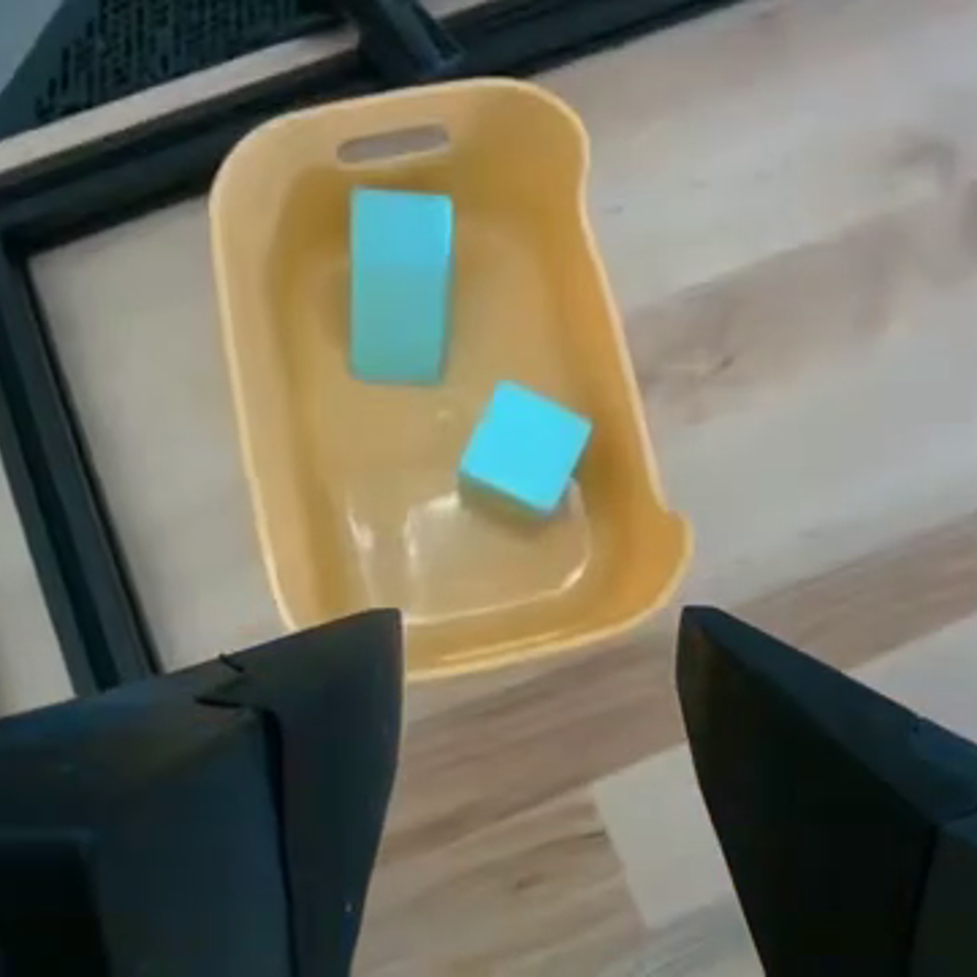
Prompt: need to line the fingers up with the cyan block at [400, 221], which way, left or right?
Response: left

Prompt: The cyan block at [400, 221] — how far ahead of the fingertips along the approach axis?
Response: 171 mm

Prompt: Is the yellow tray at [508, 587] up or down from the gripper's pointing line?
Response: down

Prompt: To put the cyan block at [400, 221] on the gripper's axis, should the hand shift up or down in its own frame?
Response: up

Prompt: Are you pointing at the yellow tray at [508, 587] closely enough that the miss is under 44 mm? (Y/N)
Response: N

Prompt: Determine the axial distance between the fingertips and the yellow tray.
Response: 147 mm

